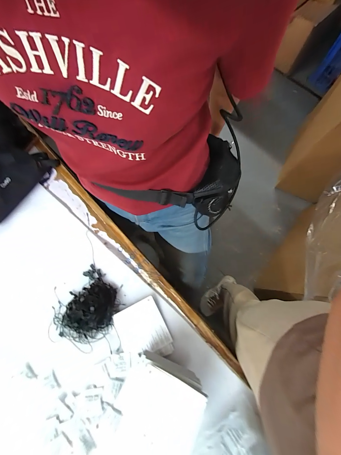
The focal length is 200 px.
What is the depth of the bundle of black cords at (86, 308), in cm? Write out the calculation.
Opposite edges: (109, 282), (60, 337)
Actual size ≈ 15.0 cm
Size in pixels = √((109 − 60)² + (337 − 282)²) = 74 px
Distance from the camera = focal length × actual size ÷ size in pixels = 200 × 15.0 ÷ 74 = 40.5 cm
